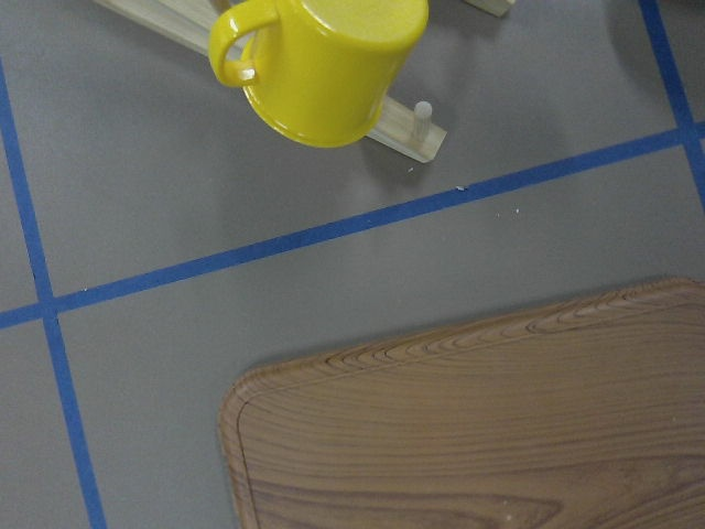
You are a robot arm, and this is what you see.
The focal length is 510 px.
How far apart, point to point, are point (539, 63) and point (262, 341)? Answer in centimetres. Roughly 23.5 cm.
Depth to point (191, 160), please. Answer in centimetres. Roughly 31.7 cm.
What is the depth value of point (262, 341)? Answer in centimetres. Roughly 30.9 cm.
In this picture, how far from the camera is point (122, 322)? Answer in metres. Roughly 0.315 m.
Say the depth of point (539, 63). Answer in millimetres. Roughly 305 mm.
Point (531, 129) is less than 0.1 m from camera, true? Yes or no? No.
